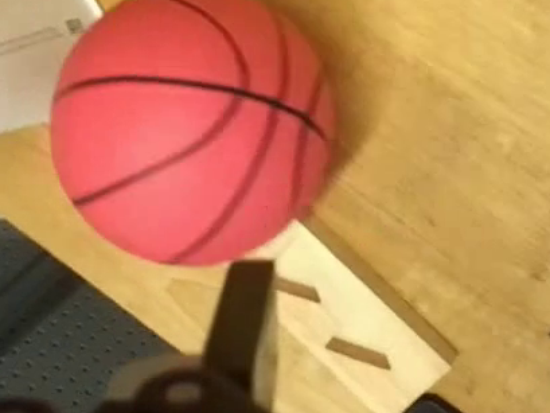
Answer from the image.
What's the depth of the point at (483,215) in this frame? Close to 0.447 m.
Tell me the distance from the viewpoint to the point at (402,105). About 0.445 m from the camera.
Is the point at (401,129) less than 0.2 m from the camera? No
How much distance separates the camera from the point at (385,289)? Looks like 0.482 m.
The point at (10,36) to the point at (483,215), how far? That's roughly 0.227 m.
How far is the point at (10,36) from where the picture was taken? I'd say 0.446 m.
